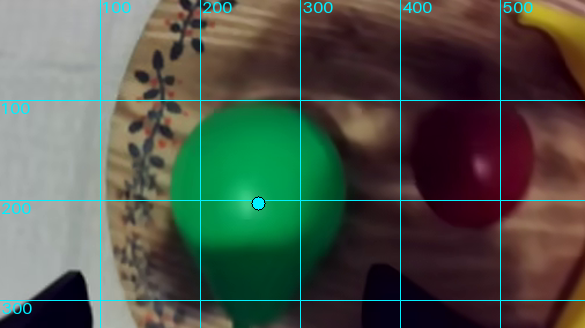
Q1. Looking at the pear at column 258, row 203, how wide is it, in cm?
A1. around 5.8 cm

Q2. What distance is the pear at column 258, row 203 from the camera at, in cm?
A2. around 13.5 cm

